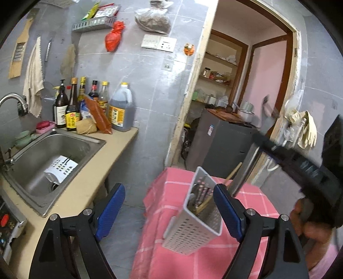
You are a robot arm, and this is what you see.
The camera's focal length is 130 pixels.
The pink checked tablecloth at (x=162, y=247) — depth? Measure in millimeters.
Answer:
236 millimeters
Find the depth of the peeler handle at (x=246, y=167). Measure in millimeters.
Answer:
158 millimeters
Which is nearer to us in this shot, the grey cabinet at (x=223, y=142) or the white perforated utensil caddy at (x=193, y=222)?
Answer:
the white perforated utensil caddy
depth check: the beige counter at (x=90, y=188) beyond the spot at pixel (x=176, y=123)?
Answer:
no
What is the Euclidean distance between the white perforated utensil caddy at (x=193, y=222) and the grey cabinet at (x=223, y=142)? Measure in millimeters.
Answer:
1094 millimeters
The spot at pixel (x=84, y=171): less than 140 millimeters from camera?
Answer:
no
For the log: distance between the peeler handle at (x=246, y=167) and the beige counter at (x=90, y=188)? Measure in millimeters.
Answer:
364 millimeters
